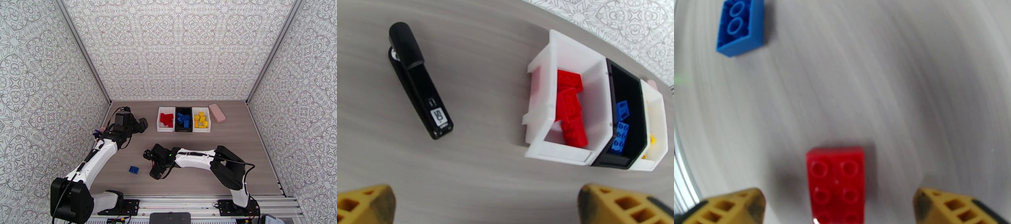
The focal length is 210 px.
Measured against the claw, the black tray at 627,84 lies right.
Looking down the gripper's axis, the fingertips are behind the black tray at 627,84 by 26 centimeters.
